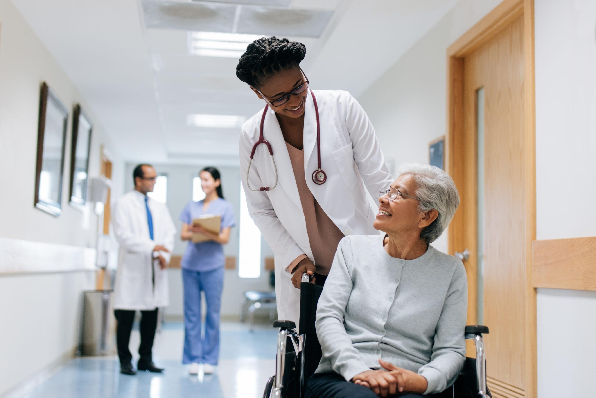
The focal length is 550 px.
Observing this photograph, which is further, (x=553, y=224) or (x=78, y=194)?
(x=78, y=194)

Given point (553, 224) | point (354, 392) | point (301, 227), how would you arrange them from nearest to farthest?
point (354, 392) → point (301, 227) → point (553, 224)

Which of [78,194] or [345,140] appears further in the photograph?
[78,194]

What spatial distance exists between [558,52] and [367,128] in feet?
3.66

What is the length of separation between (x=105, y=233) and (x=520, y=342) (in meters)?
5.68

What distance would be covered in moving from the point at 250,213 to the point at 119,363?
9.87ft

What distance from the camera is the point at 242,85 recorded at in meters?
5.23

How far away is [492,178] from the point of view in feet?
10.2

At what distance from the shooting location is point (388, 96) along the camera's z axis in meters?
4.71

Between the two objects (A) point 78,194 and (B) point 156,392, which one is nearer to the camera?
(B) point 156,392

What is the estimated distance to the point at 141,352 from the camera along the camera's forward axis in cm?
421

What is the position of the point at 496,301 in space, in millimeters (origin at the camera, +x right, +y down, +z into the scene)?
(1086, 561, 2980)

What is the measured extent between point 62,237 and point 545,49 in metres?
3.82

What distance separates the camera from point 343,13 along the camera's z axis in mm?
3568

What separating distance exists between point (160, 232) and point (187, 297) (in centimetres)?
62

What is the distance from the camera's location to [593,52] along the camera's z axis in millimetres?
2154

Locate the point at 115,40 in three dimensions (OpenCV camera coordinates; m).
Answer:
(-1.27, -1.10, 3.80)

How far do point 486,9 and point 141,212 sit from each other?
2.92 metres

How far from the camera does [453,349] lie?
1518mm

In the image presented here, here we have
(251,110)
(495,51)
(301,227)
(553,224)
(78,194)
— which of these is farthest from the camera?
(251,110)

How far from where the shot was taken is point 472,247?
3324 mm

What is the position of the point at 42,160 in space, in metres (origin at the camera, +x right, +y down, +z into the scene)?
(-1.76, -0.27, 3.77)

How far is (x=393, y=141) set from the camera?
4.65 m
